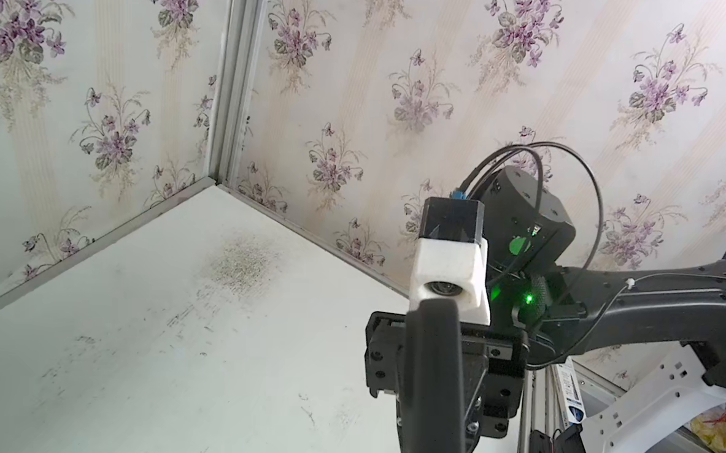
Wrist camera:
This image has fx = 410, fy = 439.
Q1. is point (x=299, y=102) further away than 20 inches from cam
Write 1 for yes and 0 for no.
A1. 1

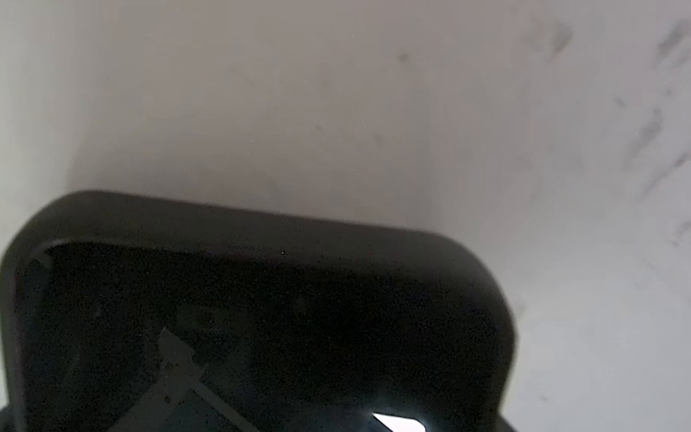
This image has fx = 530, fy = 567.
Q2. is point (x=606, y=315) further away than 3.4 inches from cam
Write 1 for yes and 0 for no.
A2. 1

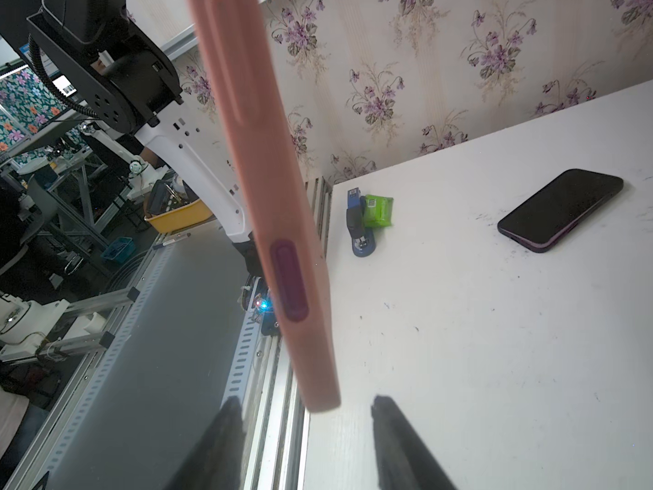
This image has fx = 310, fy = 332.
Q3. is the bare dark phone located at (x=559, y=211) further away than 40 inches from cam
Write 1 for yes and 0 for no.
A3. 0

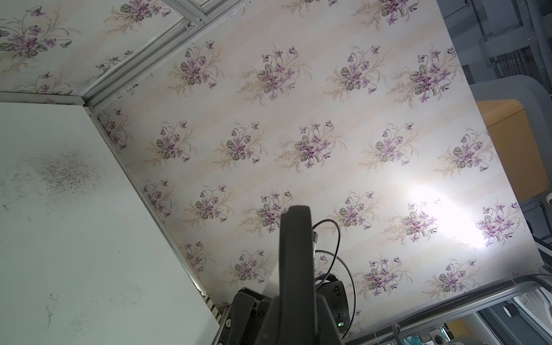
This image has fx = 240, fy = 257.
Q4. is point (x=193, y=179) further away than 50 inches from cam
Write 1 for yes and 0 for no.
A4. 0

